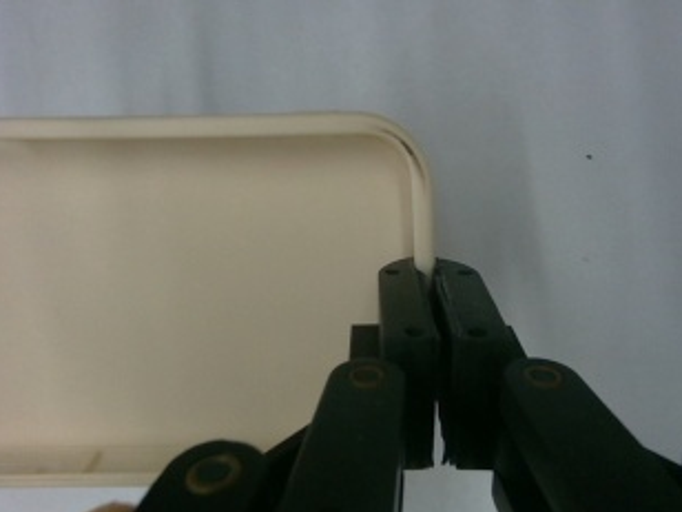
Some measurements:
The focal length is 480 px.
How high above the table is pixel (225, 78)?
0.0 centimeters.
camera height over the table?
15.8 centimeters.
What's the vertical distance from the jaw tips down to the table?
4.7 centimeters.
